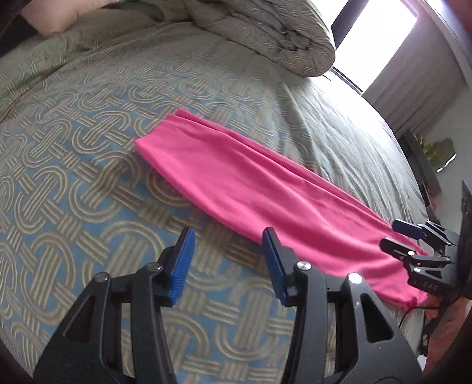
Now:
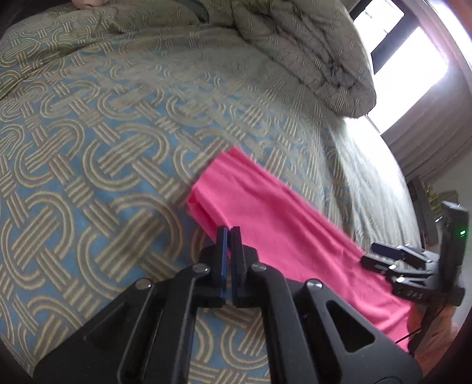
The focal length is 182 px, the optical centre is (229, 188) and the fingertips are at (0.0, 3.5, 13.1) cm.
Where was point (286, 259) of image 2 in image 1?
[231, 183]
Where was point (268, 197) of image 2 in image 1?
[208, 138]
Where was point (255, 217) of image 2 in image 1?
[198, 152]
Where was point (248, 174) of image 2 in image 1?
[190, 124]
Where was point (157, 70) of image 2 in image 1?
[120, 71]
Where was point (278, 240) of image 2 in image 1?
[219, 168]
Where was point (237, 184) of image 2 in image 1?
[181, 132]
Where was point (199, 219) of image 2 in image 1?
[147, 159]
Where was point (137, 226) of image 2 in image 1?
[108, 170]
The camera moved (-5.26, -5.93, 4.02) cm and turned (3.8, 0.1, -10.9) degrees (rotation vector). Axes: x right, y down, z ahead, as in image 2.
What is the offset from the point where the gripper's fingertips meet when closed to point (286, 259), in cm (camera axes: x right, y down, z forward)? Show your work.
Same point in image 1: (231, 183)
Lens distortion: too large to triangulate
Depth by eye: about 15.4 cm
Right of the camera: about 5.4 cm
Down from the camera: about 6.6 cm
Offset = (right, down, depth) - fingertips = (5.4, 6.6, 15.4) - (0.0, 3.5, 13.1) = (5.4, 3.1, 2.3) cm
If I closed now, would that point be between the fingertips? no
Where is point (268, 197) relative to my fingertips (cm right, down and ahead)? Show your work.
Same point in image 1: (208, 138)
Lens distortion: small
With the camera's turn undone = (208, 138) rotated by (-3.8, -0.1, 10.9) degrees = (217, 148)
Shift in x = 217 - 268 = -51 px
Pixels from centre = 217 - 229 = -12 px
Depth = (focal length * move right - pixels from centre * move ahead) / shift = (182 * (-5.26) - (-12) * 4.02) / (-51) = (-957.32 - (-48.24)) / (-51) = -909.08 / (-51) = 17.8 cm
Right of the camera = (x - centre x) * depth / focal length = (268 - 229) * 17.8 / 182 = 3.8 cm
Down from the camera = (y - centre y) * depth / focal length = (197 - 188) * 17.8 / 182 = 0.9 cm
Offset = (right, down, depth) - fingertips = (3.8, 0.9, 17.8) - (0.0, 3.5, 13.1) = (3.8, -2.6, 4.7) cm
If I closed now, would that point be between the fingertips? no
